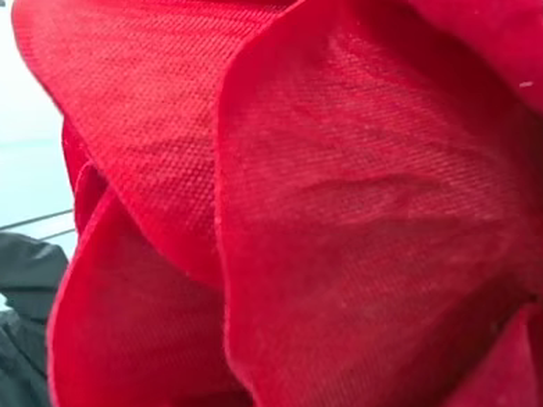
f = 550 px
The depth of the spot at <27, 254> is 2.8 feet.
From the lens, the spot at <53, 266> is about 2.9 feet away.
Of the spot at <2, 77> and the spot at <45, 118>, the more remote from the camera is the spot at <45, 118>.
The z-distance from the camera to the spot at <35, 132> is 8.9 feet.
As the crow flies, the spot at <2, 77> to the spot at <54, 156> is 2.7 feet.
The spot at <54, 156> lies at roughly 10.0 feet from the camera.
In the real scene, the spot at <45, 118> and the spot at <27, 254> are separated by 6.7 feet, point to point.
